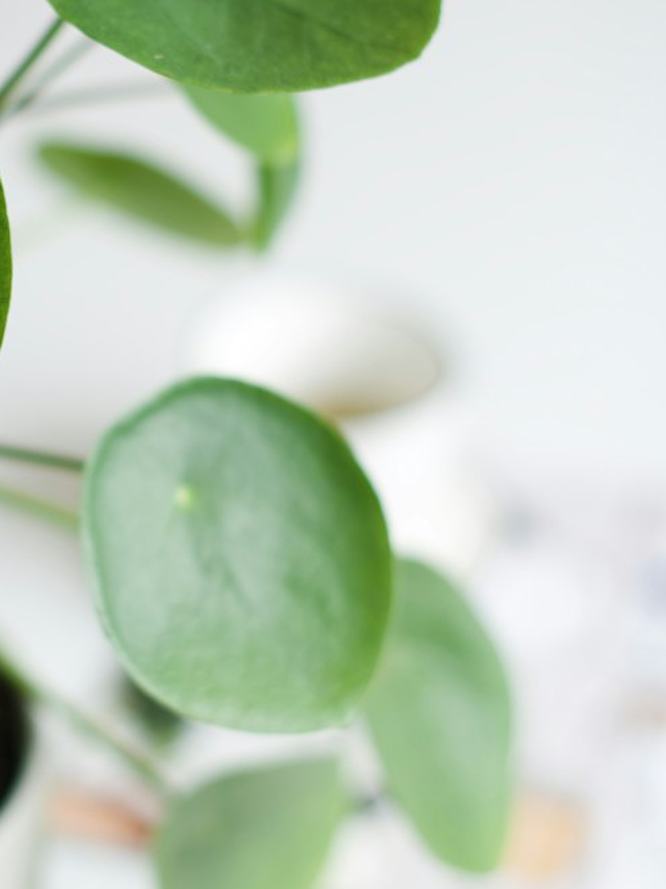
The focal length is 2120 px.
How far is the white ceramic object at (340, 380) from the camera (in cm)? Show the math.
Edges: (201, 311), (479, 557)
Physical size ≈ 16.1 cm
Apparent size = sqrt((479 - 201)^2 + (557 - 311)^2) = 371 px
Distance = focal length * physical size / apparent size = 2120 * 16.1 / 371 = 92.0 cm
